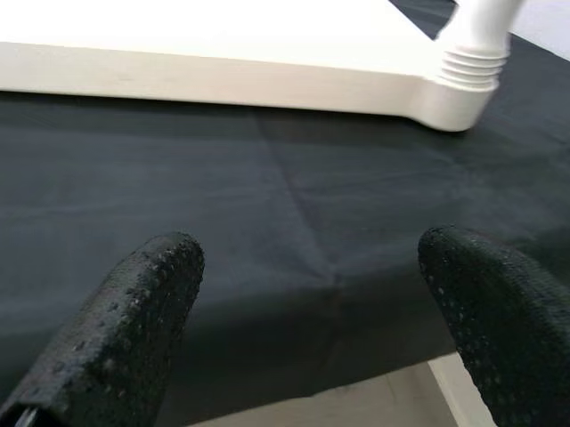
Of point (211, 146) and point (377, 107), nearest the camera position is point (211, 146).
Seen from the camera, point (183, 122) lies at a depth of 0.239 meters.
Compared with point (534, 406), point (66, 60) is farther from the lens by 0.165 meters.
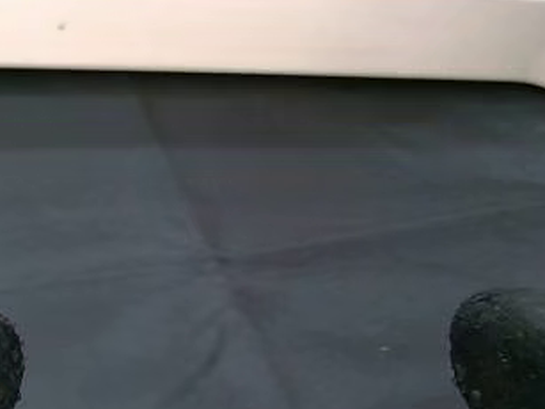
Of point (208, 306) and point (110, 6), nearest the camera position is point (208, 306).
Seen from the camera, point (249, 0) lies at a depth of 0.257 meters.
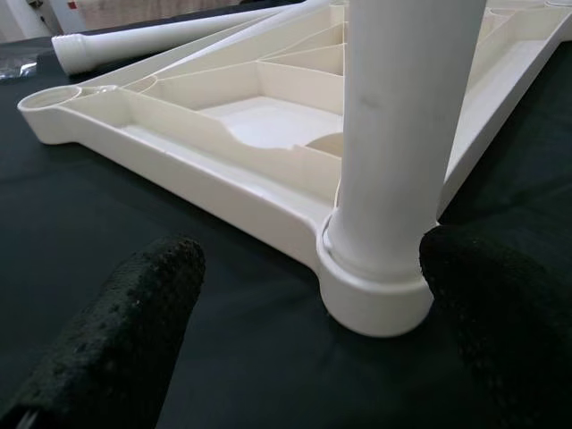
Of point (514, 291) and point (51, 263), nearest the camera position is point (514, 291).
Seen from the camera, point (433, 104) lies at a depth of 0.091 meters.
